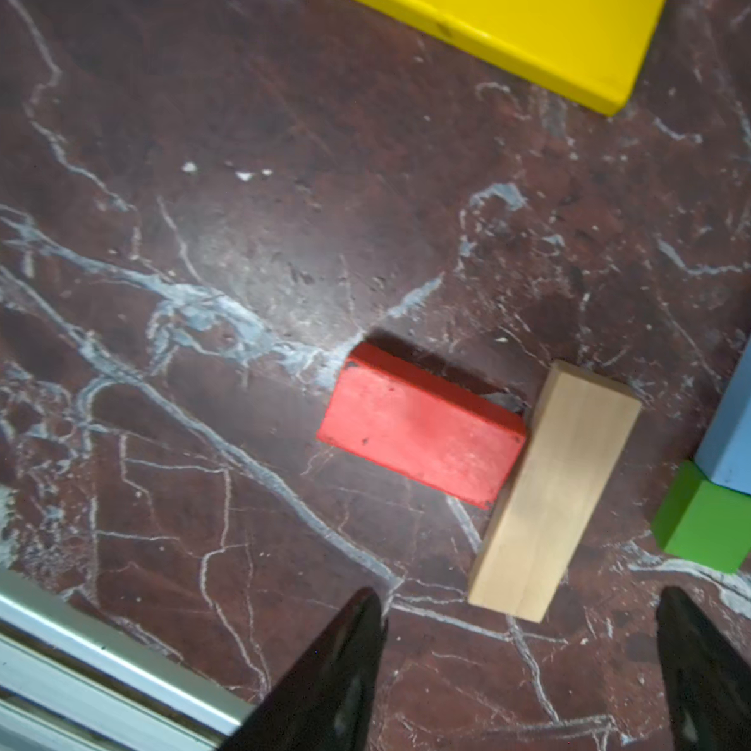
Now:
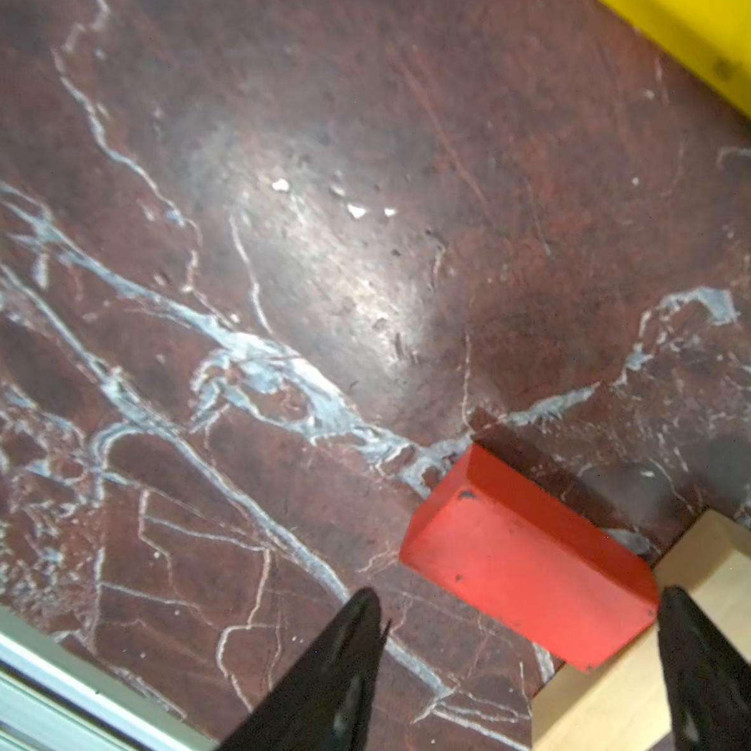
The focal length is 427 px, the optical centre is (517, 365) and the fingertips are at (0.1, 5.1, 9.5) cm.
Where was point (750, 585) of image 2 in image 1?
[584, 398]
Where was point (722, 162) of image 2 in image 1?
[480, 94]
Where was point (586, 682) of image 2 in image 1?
[491, 522]
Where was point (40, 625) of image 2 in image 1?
[49, 586]
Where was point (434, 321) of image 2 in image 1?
[315, 247]
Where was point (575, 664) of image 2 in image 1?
[477, 503]
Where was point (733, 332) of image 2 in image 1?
[527, 213]
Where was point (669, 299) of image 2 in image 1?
[475, 197]
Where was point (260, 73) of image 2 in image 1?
[164, 93]
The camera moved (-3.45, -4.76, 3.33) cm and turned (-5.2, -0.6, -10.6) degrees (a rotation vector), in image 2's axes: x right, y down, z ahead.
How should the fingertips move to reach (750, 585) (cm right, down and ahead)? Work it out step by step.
In image 1: (584, 398)
Lens distortion: small
With the camera's turn undone = (584, 398) rotated by (5.2, 0.6, 10.6) degrees = (585, 372)
Disparity in y = 372 - 585 = -213 px
Pixels from centre = 372 - 365 = 7 px
Depth = (focal length * move down - pixels from centre * move ahead) / disparity = (427 * (-4.76) - 7 * 3.33) / (-213) = (-2032.52 - 23.31) / (-213) = -2055.83 / (-213) = 9.7 cm
Right of the camera ~ 5.3 cm
Down from the camera ~ 4.6 cm
From the fingertips = (right, down, depth) - fingertips = (5.3, 4.6, 9.7) - (0.1, 5.1, 9.5) = (5.2, -0.5, 0.2) cm
Would closing now pinch that exact spot? no
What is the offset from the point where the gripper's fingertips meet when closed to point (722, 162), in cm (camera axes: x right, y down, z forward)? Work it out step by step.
In image 1: (480, 94)
Lens distortion: small
With the camera's turn undone = (480, 94) rotated by (5.2, 0.6, 10.6) degrees = (540, 34)
Disparity in x = 540 - 722 = -182 px
Pixels from centre = 540 - 517 = 23 px
Depth = (focal length * move right - pixels from centre * move ahead) / disparity = (427 * (-3.45) - 23 * 3.33) / (-182) = (-1473.15 - 76.59) / (-182) = -1549.74 / (-182) = 8.5 cm
Right of the camera ~ 4.1 cm
Down from the camera ~ -3.8 cm
From the fingertips = (right, down, depth) - fingertips = (4.1, -3.8, 8.5) - (0.1, 5.1, 9.5) = (4.0, -8.9, -1.0) cm
Would closing now pinch that exact spot? no
